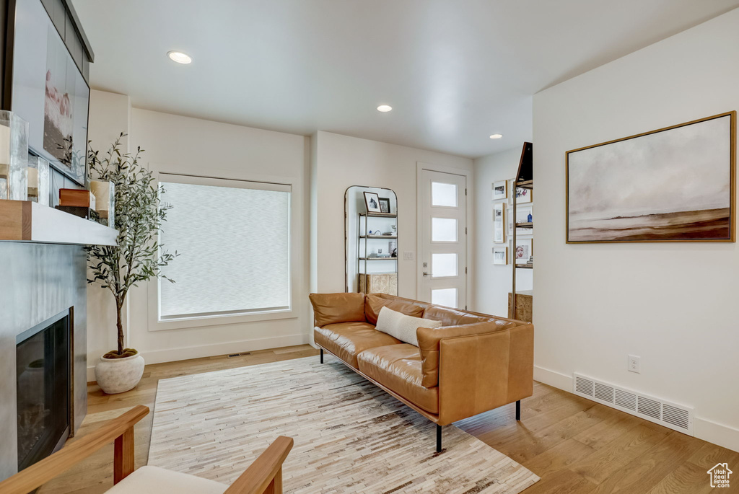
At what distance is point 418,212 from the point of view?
5125mm

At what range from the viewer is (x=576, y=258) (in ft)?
9.77

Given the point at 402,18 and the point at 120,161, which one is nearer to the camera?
the point at 402,18

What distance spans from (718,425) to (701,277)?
0.91m

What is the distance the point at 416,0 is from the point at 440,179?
3.46 metres

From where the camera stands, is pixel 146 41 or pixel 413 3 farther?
pixel 146 41

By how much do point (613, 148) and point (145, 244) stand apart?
14.4ft

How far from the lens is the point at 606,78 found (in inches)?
108

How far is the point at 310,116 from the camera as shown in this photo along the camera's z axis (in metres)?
3.86

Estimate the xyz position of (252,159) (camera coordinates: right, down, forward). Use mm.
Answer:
(-1397, -1047, 4234)

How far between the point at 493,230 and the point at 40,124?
16.5ft

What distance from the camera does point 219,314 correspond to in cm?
409

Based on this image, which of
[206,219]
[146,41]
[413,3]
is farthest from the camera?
[206,219]

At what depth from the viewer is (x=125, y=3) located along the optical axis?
2074mm

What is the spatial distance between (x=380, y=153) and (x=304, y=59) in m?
2.22

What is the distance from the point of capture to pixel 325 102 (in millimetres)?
3482

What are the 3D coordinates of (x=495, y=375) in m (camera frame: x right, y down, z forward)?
(0.80, 0.82, 2.25)

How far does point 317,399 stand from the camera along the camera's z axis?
288 cm

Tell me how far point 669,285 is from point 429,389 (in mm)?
1832

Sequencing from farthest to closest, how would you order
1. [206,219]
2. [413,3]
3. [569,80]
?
[206,219], [569,80], [413,3]

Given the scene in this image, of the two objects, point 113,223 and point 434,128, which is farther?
point 434,128

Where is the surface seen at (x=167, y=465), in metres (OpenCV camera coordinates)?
(-1.14, 1.24, 2.00)

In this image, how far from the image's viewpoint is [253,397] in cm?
290
